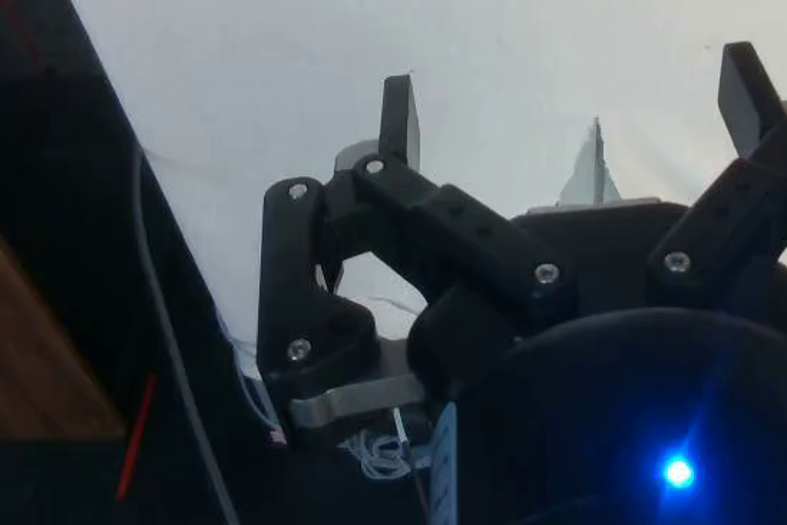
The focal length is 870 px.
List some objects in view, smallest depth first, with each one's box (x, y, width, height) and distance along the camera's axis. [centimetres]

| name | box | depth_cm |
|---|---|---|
| coiled white cable | [340, 430, 71, 51] | 104.9 |
| brown wooden board | [0, 241, 125, 198] | 107.7 |
| red stick | [116, 373, 40, 129] | 115.1 |

